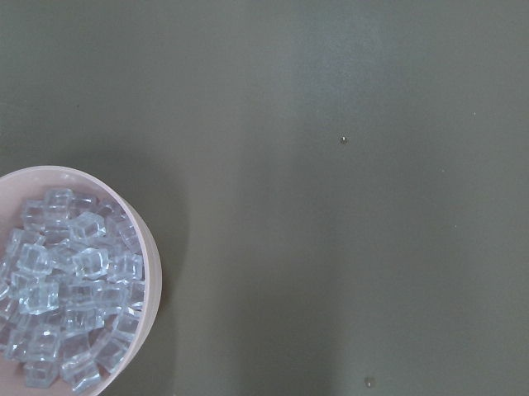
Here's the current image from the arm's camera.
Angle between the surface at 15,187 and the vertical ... 10 deg
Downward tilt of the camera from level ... 76 deg
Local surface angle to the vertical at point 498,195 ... 90 deg
